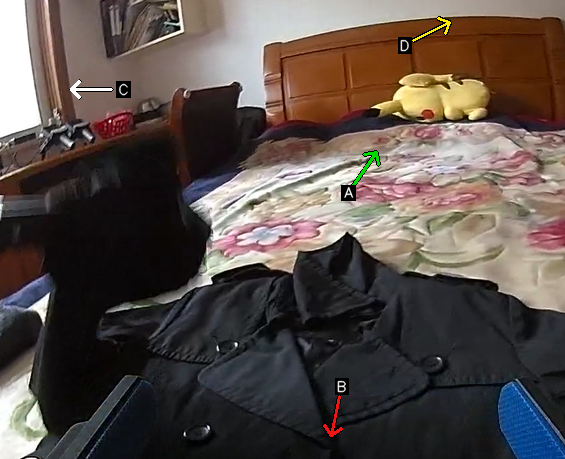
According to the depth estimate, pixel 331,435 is 0.8 feet from the camera.
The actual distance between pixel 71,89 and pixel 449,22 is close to 5.9 feet.
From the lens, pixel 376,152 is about 4.5 feet away.
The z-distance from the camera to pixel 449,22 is 5.3 feet.
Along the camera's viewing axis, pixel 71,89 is 5.8 feet out.
